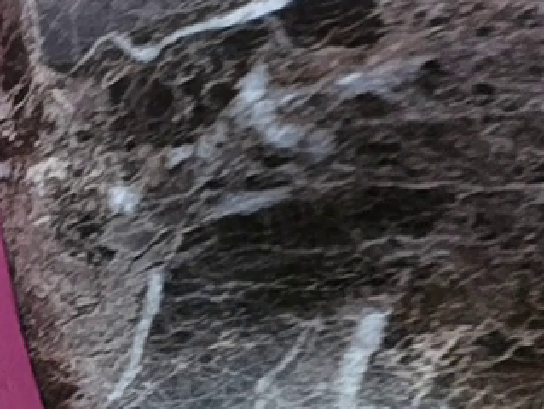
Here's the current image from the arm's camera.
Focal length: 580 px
nearer of the surface at (219, 70) and the surface at (52, 297): surface at (219, 70)
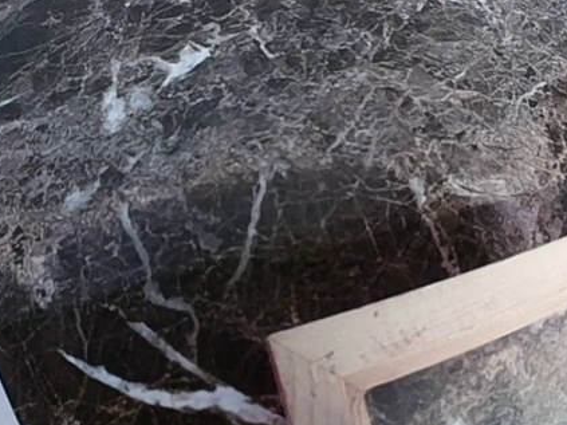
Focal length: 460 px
nearer of the surface at (286, 48) and the surface at (90, 370): surface at (90, 370)
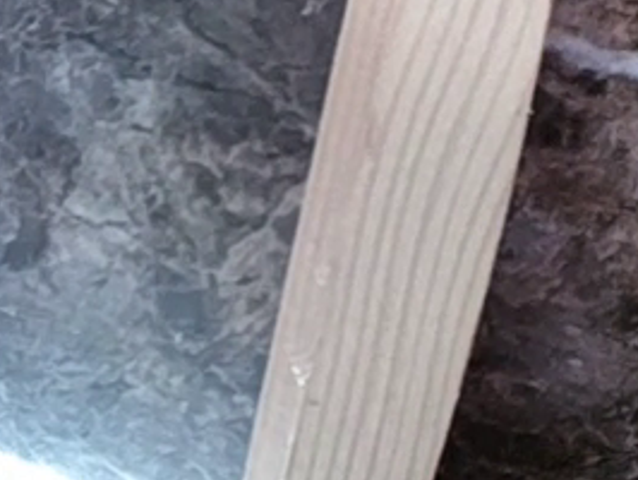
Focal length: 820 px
nearer of the surface at (327, 414) and the surface at (176, 289): surface at (327, 414)
